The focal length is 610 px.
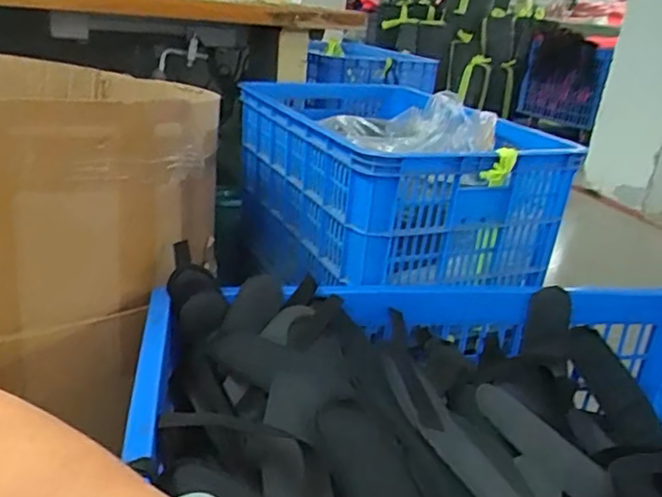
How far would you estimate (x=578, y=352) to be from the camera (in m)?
0.94

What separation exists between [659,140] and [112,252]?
246.7 centimetres

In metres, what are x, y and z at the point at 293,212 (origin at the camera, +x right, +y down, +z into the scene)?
(-0.067, -0.063, 1.075)

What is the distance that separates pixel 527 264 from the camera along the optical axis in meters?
1.01

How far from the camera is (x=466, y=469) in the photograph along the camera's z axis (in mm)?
621

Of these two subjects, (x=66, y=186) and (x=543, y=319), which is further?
(x=543, y=319)

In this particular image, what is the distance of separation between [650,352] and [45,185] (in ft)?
2.96

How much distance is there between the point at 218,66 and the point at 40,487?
1.49 meters

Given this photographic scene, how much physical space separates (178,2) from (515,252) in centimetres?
82.7

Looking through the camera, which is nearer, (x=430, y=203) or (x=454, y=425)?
(x=454, y=425)

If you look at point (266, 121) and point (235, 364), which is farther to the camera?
point (266, 121)

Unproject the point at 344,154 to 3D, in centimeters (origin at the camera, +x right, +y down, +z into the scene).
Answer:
(1.9, -13.3, 86.6)

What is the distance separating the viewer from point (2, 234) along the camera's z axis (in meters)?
0.66

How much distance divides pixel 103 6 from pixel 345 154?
2.010 feet

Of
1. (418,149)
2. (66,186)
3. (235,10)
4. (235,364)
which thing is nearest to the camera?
(66,186)

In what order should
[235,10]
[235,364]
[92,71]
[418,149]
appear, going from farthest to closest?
[235,10] > [92,71] > [418,149] > [235,364]

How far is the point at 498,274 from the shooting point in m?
0.98

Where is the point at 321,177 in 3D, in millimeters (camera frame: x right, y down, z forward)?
(-16, -113, 981)

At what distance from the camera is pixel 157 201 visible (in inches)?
30.80

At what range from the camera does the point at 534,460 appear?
69.7 cm

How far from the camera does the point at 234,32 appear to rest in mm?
1287

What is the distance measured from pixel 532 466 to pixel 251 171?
764 mm

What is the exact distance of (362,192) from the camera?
2.836 feet
